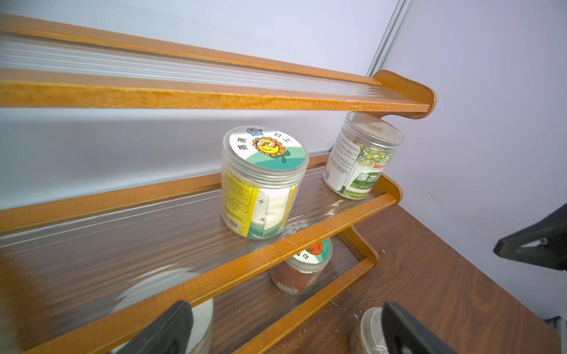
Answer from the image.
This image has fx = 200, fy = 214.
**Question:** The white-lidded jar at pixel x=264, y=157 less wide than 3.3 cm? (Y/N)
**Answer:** N

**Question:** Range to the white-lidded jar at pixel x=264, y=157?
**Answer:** ~18.0 cm

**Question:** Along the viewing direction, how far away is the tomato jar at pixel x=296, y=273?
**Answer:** ~28.7 cm

